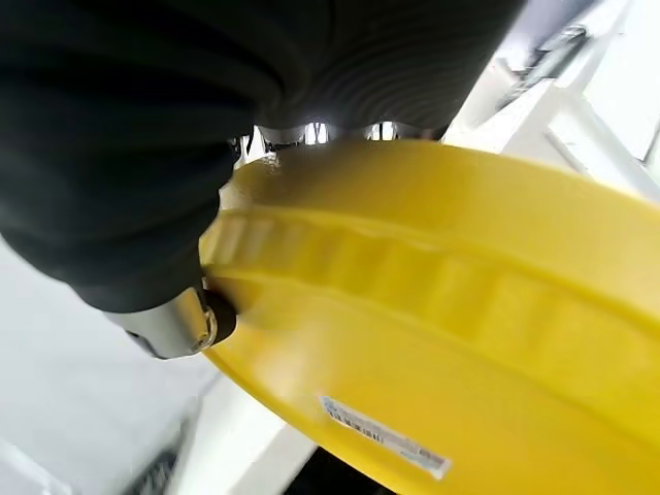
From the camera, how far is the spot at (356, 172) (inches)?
3.0 in
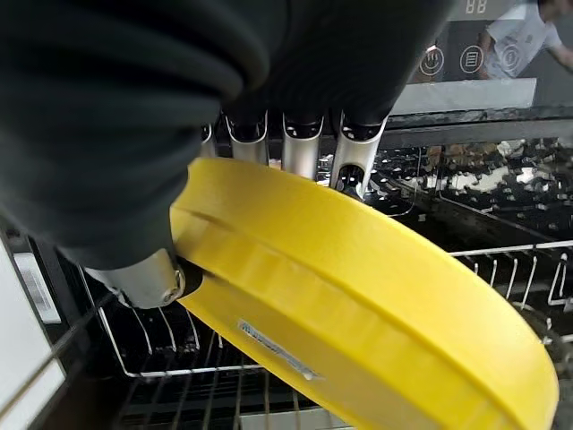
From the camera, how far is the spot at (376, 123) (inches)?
4.0 in
